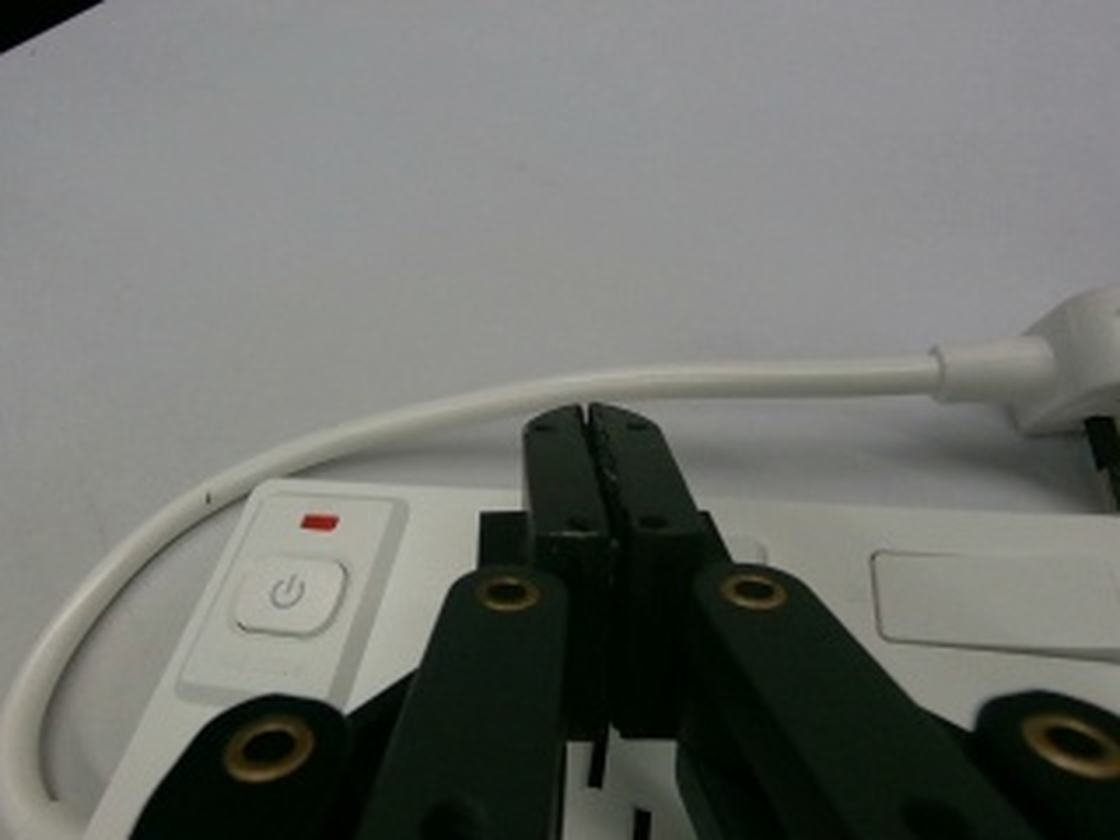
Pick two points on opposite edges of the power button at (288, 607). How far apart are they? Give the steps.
Physical size ≈ 1.3 cm
Edge pixels: (286, 635), (293, 558)
Size in pixels = √((293 − 286)² + (635 − 558)²) = 77 px
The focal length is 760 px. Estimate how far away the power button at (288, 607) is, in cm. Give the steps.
Distance = focal length × physical size ÷ size in pixels = 760 × 1.3 ÷ 77 = 12.8 cm
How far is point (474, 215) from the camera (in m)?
0.230
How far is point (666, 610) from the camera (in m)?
0.069
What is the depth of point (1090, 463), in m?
0.140
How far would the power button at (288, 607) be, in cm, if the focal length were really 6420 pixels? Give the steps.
Distance = focal length × physical size ÷ size in pixels = 6420 × 1.3 ÷ 77 = 108.4 cm
